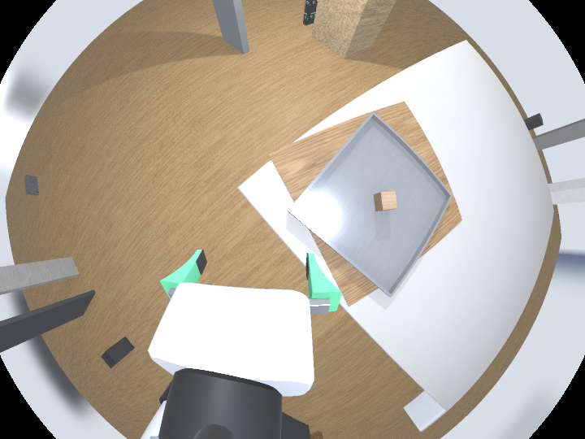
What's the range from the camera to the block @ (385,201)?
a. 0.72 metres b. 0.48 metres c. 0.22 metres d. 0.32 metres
d. 0.32 metres
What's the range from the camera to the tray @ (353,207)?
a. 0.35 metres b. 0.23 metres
a. 0.35 metres
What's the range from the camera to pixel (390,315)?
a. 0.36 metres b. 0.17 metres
a. 0.36 metres
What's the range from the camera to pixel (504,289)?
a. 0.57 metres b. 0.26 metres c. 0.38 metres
c. 0.38 metres
